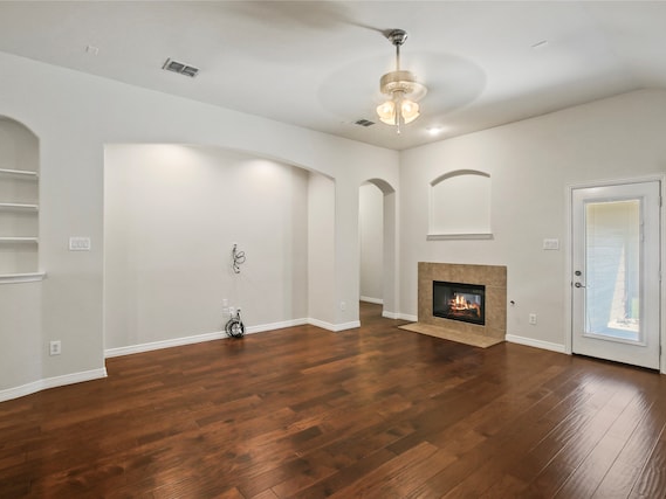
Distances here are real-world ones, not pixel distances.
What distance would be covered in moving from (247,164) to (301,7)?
3154mm

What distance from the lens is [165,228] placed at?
4.79m

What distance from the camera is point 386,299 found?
6.82 metres

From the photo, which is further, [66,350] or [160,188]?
[160,188]

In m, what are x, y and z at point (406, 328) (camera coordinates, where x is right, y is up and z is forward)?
(1.21, -1.30, 5.82)

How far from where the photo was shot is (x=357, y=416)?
2.85m

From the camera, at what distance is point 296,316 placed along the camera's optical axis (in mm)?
6124

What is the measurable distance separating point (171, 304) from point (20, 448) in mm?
2491

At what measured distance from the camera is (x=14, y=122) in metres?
3.40

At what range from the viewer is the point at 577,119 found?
4457 mm

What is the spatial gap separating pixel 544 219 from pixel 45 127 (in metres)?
5.85

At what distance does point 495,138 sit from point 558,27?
2.56m

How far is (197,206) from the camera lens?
5.04 metres

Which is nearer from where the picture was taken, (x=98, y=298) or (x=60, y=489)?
(x=60, y=489)

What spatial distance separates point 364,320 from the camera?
21.3 feet

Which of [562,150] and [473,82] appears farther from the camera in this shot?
[562,150]

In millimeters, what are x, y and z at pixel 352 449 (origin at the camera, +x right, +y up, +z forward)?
(135, -1344, 2387)

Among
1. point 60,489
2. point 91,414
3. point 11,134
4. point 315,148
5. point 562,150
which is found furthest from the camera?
point 315,148

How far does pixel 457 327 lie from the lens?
5795 mm

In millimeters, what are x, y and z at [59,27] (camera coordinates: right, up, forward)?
(-2213, 1798, 2872)

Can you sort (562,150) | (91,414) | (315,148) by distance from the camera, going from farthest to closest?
(315,148) → (562,150) → (91,414)

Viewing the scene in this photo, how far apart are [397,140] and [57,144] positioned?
4.58 meters

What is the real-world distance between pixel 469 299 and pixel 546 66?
11.3ft
